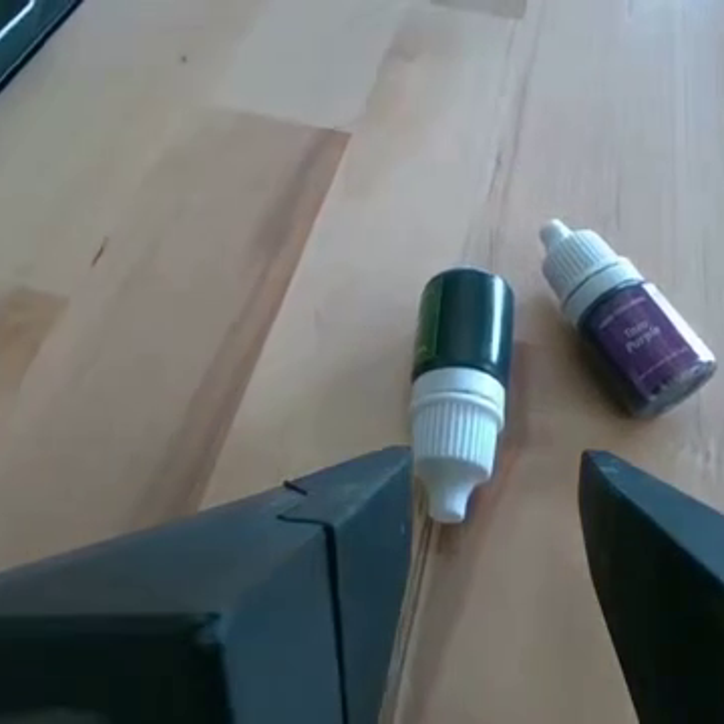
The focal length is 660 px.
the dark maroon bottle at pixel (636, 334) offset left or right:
Right by 2.8 cm
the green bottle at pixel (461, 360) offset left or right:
Left by 0.7 cm
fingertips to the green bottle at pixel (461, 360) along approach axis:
1.9 cm
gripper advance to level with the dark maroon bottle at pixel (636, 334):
2.8 cm
